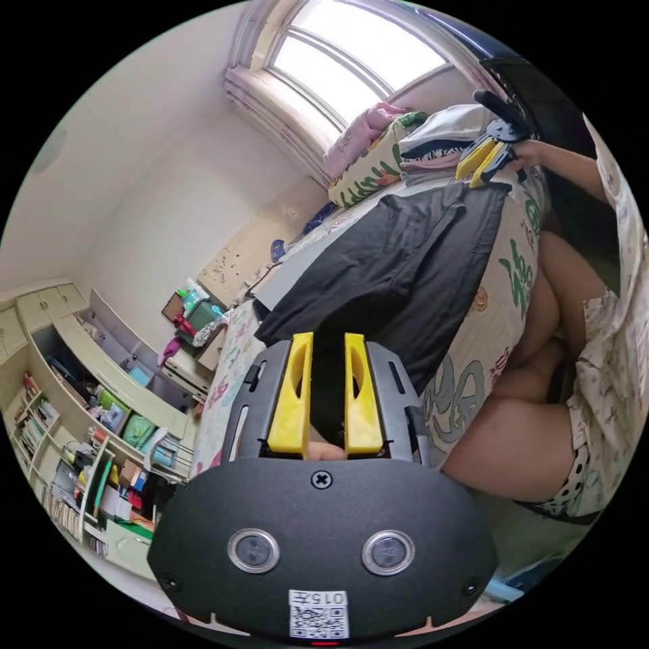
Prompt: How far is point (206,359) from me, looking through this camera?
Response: around 116.4 inches

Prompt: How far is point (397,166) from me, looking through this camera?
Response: around 58.5 inches

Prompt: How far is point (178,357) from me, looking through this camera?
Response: around 112.9 inches

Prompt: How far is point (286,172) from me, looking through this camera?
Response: around 135.9 inches

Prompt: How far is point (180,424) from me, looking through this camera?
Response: around 103.1 inches

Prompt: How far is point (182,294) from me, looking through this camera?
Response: around 123.8 inches

